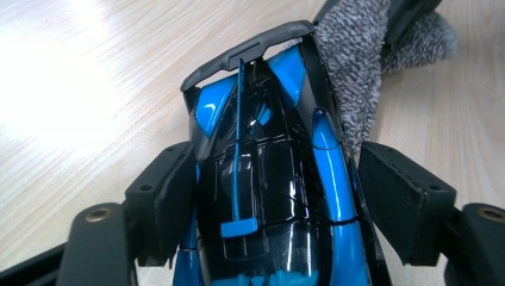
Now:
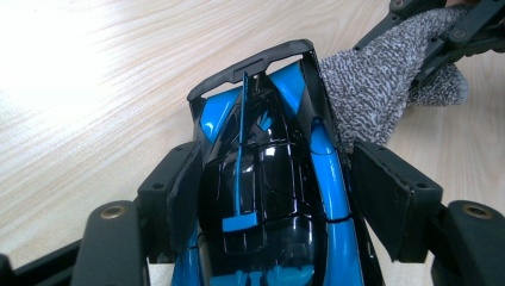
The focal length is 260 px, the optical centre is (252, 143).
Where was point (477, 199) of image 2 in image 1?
[477, 170]
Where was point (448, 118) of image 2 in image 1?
[439, 79]
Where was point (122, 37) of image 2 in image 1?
[76, 71]
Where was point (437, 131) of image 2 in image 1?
[426, 97]
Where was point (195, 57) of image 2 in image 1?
[150, 75]
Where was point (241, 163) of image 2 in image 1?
moved
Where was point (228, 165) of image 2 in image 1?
on the gripper
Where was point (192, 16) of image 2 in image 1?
[147, 31]
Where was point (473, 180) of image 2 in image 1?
[472, 147]
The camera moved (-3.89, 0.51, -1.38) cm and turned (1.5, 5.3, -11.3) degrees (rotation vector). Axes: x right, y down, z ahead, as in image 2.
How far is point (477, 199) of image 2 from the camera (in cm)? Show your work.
In image 1: (477, 170)
Lens distortion: small
Corrected for the turn = (477, 170) rotated by (-1.5, -5.3, 11.3) degrees = (430, 213)
Parallax in x = 430 - 477 = -47 px
Pixels from centre = 430 - 252 = 178 px
Depth = (focal length × move right - pixels from centre × move ahead) / parallax = (260 × (-3.89) - 178 × (-1.38)) / (-47) = (-1011.4 - (-245.64)) / (-47) = -765.76 / (-47) = 16.3 cm
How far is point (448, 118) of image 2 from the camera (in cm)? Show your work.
In image 1: (439, 79)
Lens distortion: small
Corrected for the turn = (439, 79) rotated by (-1.5, -5.3, 11.3) degrees = (412, 123)
Parallax in x = 412 - 448 = -36 px
Pixels from centre = 412 - 252 = 160 px
Depth = (focal length × move right - pixels from centre × move ahead) / parallax = (260 × (-3.89) - 160 × (-1.38)) / (-36) = (-1011.4 - (-220.8)) / (-36) = -790.6 / (-36) = 22.0 cm
